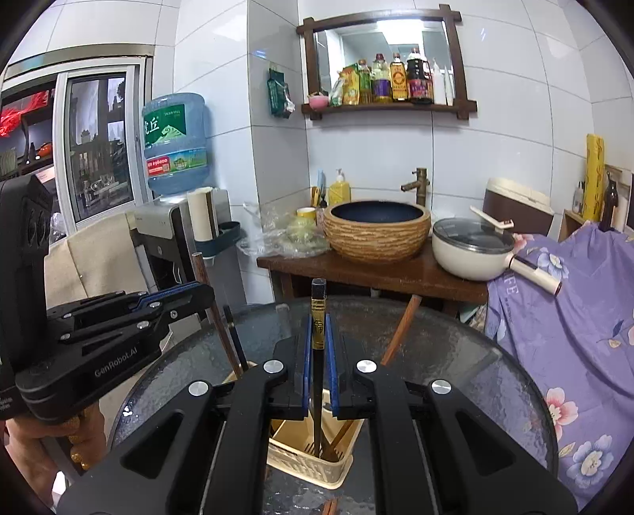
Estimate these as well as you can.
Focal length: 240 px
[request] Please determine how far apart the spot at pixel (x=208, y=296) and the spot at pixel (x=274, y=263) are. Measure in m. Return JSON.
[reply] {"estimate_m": 0.715}
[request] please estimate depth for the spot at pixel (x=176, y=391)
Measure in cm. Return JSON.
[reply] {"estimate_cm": 35.4}
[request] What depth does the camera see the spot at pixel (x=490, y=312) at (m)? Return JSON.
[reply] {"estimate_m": 0.555}
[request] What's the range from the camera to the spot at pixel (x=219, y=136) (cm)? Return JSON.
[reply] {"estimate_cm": 82.7}
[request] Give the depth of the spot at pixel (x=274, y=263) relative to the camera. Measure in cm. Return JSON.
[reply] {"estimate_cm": 86.8}
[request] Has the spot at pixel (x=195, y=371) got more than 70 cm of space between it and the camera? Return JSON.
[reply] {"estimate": false}
